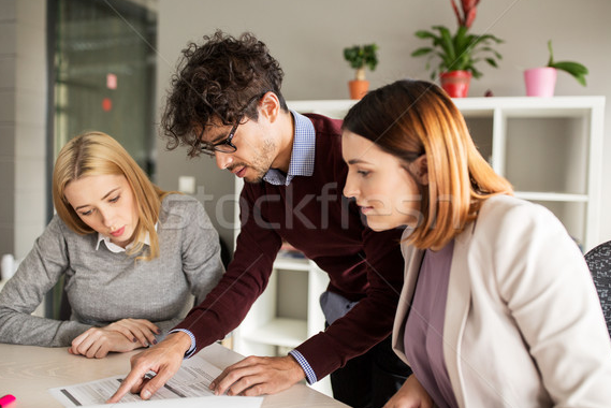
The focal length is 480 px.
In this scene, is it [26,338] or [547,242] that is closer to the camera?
[547,242]

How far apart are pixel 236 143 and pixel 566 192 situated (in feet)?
5.35

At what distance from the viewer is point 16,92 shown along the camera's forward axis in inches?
117

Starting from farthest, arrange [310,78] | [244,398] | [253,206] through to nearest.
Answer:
[310,78]
[253,206]
[244,398]

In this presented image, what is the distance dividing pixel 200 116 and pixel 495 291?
2.38 feet

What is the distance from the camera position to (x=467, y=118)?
2175mm

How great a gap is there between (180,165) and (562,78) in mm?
2083

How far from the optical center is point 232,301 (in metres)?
1.18

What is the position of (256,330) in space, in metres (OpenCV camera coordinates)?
(-0.26, 0.65, 2.47)

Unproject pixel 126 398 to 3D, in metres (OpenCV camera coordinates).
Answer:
(-0.32, 0.35, 0.85)

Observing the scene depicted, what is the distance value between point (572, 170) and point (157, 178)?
2.30 m

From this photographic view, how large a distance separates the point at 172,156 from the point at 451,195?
2.42 m

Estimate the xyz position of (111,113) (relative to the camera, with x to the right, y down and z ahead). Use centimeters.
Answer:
(-130, -61, 322)

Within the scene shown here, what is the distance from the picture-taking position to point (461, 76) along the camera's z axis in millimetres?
2007

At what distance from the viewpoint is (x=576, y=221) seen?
2.16 m

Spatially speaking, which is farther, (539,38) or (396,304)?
(539,38)

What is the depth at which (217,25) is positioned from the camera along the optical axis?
2756 mm

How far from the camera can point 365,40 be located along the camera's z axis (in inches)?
95.6

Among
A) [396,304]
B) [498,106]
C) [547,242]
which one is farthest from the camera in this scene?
[498,106]

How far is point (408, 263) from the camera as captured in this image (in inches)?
35.9

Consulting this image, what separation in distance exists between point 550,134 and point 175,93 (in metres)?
1.74

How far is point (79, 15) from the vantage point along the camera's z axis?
318 centimetres
